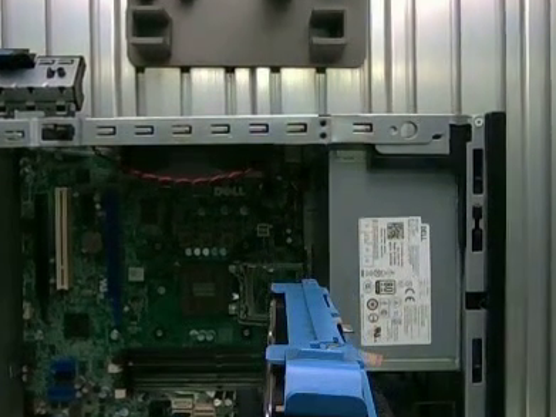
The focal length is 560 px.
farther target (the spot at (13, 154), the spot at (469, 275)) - The spot at (13, 154)
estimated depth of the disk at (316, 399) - 123 millimetres
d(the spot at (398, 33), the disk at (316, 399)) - 430 millimetres
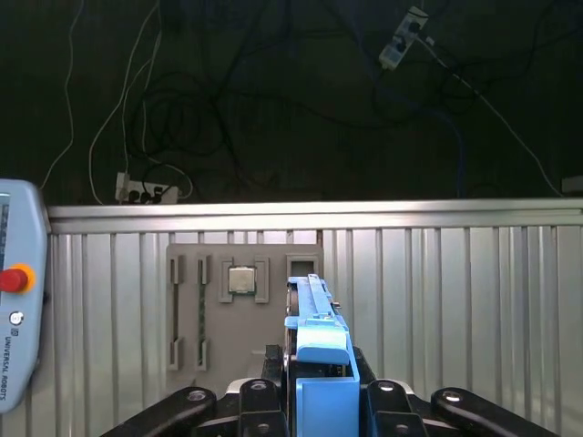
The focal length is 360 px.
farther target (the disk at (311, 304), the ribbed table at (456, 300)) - The ribbed table
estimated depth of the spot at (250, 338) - 474 millimetres
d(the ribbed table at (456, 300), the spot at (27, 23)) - 1695 millimetres
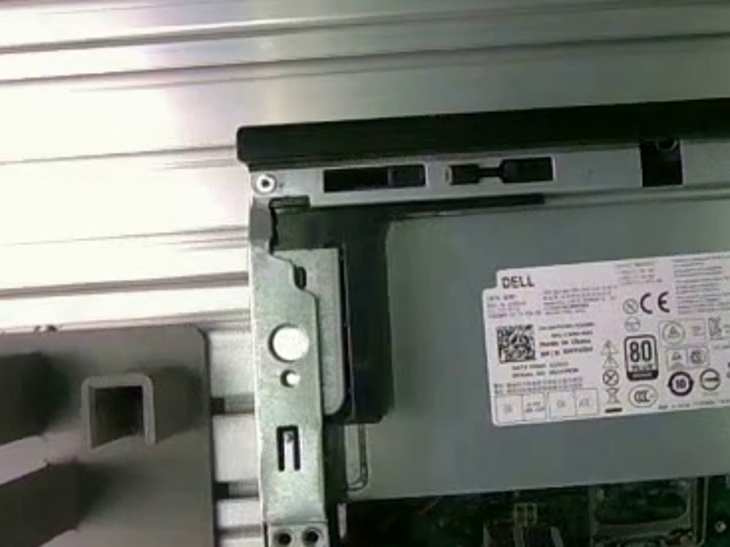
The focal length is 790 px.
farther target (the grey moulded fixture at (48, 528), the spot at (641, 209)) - The grey moulded fixture at (48, 528)
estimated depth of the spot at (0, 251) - 399 millimetres
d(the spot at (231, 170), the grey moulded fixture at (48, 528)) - 178 millimetres
